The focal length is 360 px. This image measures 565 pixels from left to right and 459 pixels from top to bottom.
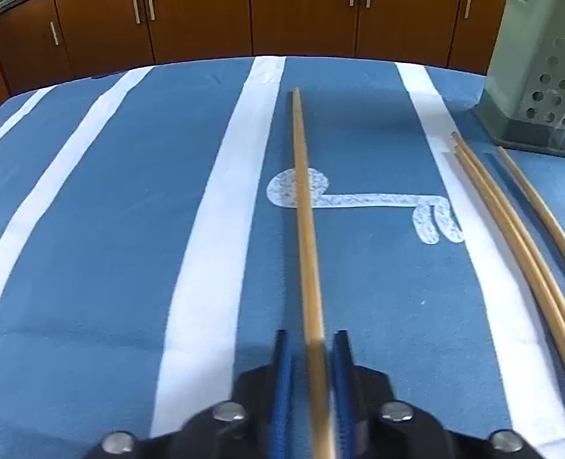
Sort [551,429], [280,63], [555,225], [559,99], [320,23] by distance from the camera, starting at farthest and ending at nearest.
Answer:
1. [320,23]
2. [280,63]
3. [559,99]
4. [555,225]
5. [551,429]

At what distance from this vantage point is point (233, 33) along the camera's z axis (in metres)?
1.191

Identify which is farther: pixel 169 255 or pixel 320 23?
pixel 320 23

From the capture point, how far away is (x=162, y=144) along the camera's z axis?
22.8 cm

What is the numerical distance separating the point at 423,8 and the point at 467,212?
1292mm

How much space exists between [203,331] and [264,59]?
0.272m

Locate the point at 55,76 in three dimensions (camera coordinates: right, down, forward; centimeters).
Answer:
(-98.9, -67.5, 123.7)

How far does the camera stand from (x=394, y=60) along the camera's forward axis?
1261mm

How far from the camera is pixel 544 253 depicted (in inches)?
6.17

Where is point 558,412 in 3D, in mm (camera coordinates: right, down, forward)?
(111, 73, 100)

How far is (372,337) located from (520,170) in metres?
0.157

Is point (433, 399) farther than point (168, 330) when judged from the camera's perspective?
No

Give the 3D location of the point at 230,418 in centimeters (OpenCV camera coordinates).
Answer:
(-1.1, 3.8, 6.7)

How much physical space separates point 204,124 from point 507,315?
0.218m

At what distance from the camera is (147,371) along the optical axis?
12.5 cm

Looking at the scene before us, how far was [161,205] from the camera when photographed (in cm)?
18.8

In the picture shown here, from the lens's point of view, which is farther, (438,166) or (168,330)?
(438,166)

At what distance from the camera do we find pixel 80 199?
0.195 metres

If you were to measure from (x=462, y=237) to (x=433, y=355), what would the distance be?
6.9cm

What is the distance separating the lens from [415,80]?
0.292 meters

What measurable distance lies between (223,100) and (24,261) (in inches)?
7.16

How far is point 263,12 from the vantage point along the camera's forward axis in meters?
1.133

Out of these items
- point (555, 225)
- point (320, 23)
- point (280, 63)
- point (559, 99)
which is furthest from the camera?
point (320, 23)
